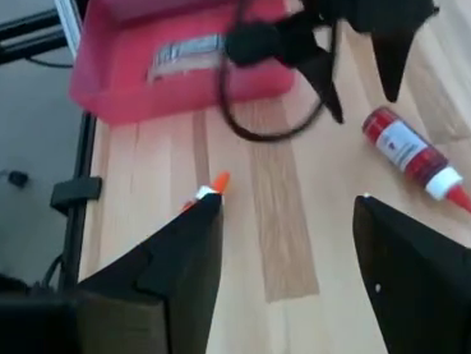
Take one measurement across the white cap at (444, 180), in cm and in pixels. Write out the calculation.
Real size ≈ 2.7 cm
Edge pixels: (430, 193), (455, 171)
Apparent size = sqrt((455 - 430)^2 + (193 - 171)^2) = 33 px
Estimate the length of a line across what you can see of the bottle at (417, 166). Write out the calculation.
Real size ≈ 3.4 cm
Edge pixels: (408, 178), (434, 148)
Apparent size = sqrt((434 - 408)^2 + (178 - 148)^2) = 40 px
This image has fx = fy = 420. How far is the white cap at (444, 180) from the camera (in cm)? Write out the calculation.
Distance = focal length * real size / apparent size = 420 * 2.7 / 33 = 34.4 cm
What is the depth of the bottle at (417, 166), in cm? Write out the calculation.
Distance = focal length * real size / apparent size = 420 * 3.4 / 40 = 35.7 cm
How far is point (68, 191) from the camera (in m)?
0.46
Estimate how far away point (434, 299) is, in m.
0.07
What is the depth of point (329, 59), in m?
0.29
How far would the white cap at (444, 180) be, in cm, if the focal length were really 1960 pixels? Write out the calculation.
Distance = focal length * real size / apparent size = 1960 * 2.7 / 33 = 160.4 cm
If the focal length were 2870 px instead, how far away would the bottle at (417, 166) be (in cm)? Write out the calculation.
Distance = focal length * real size / apparent size = 2870 * 3.4 / 40 = 243.9 cm
